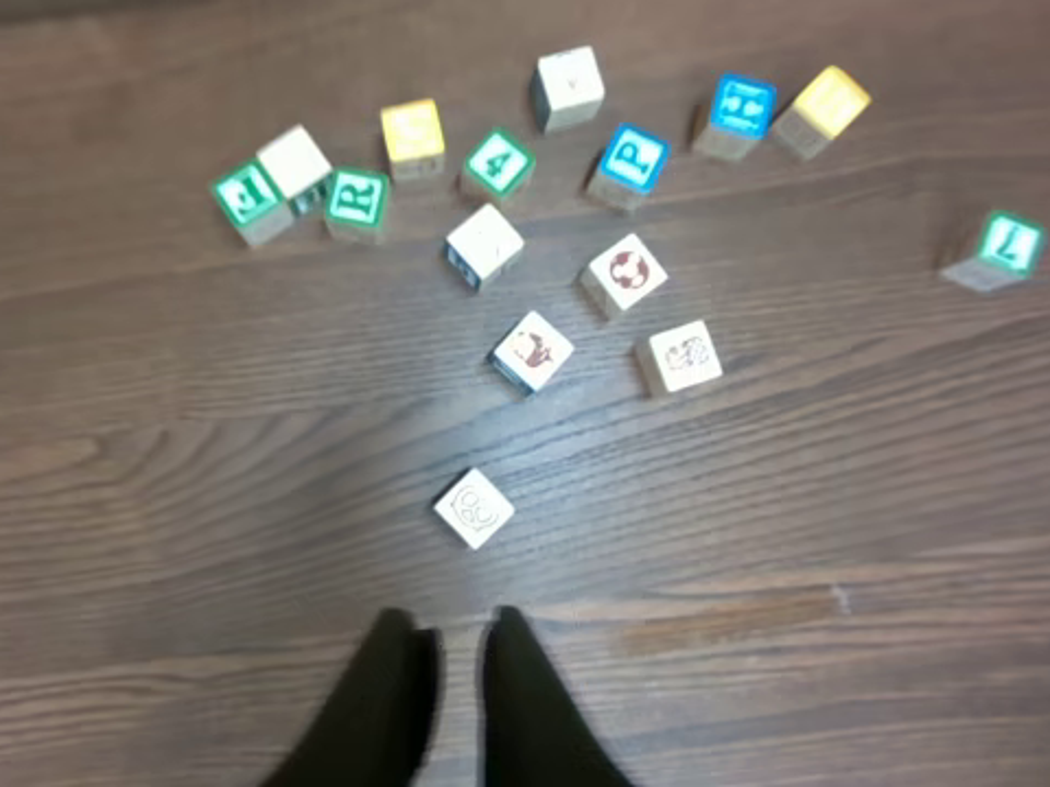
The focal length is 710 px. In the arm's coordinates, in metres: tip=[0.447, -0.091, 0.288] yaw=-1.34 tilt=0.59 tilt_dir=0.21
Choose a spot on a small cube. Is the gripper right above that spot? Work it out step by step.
Small cube: at (471, 506)
Where the gripper would land: (419, 532)
Offset right in the image ≈ 0.025 m
Offset up in the image ≈ 0.015 m
Image right, in the arm's axes = (cos(yaw), sin(yaw)) = (cos(-1.34), sin(-1.34)) = (0.229, -0.973)
Image up, in the arm's axes = (-sin(yaw), cos(yaw)) = (0.973, 0.229)
Move = offset right × image right + offset up × image up = 0.025 × (0.229, -0.973) + 0.015 × (0.973, 0.229) = (0.020, -0.021) m
Target = tip + move = (0.447, -0.091) + (0.020, -0.021) = (0.467, -0.112) m
Distance to move = √(0.020² + (-0.021)²) = 0.029 m
Lined up (within 0.02 m)? 0.029 ≥ 0.02, so no
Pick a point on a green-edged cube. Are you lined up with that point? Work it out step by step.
Green-edged cube: at (359, 193)
Where the gripper would land: (419, 532)
Offset right in the image ≈ -0.034 m
Offset up in the image ≈ 0.178 m
Image right, in the arm's axes = (cos(yaw), sin(yaw)) = (cos(-1.34), sin(-1.34)) = (0.229, -0.973)
Image up, in the arm's axes = (-sin(yaw), cos(yaw)) = (0.973, 0.229)
Move = offset right × image right + offset up × image up = -0.034 × (0.229, -0.973) + 0.178 × (0.973, 0.229) = (0.165, 0.074) m
Target = tip + move = (0.447, -0.091) + (0.165, 0.074) = (0.612, -0.017) m
Distance to move = √(0.165² + 0.074²) = 0.181 m
Lined up (within 0.02 m)? 0.181 ≥ 0.02, so no
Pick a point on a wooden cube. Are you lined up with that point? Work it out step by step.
Wooden cube: at (622, 182)
Where the gripper would land: (419, 532)
Offset right in the image ≈ 0.104 m
Offset up in the image ≈ 0.186 m
Image right, in the arm's axes = (cos(yaw), sin(yaw)) = (cos(-1.34), sin(-1.34)) = (0.229, -0.973)
Image up, in the arm's axes = (-sin(yaw), cos(yaw)) = (0.973, 0.229)
Move = offset right × image right + offset up × image up = 0.104 × (0.229, -0.973) + 0.186 × (0.973, 0.229) = (0.205, -0.059) m
Target = tip + move = (0.447, -0.091) + (0.205, -0.059) = (0.652, -0.150) m
Distance to move = √(0.205² + (-0.059)²) = 0.213 m
Lined up (within 0.02 m)? 0.213 ≥ 0.02, so no
